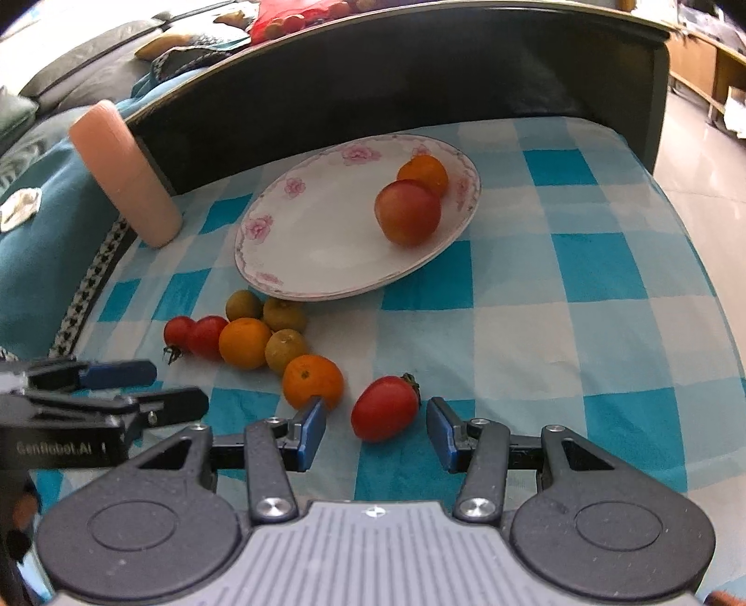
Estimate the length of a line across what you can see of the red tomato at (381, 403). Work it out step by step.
Actual size ≈ 2.7 cm
Edges: (369, 385), (402, 431)
Apparent size = √((402 - 369)² + (431 - 385)²) = 57 px
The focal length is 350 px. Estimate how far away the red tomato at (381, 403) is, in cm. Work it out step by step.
Distance from the camera = focal length × actual size / apparent size = 350 × 2.7 / 57 = 16.6 cm
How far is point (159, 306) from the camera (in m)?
0.28
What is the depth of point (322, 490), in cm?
15.8
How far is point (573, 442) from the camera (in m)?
0.08
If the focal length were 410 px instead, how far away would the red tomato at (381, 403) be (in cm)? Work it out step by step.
Distance from the camera = focal length × actual size / apparent size = 410 × 2.7 / 57 = 19.4 cm
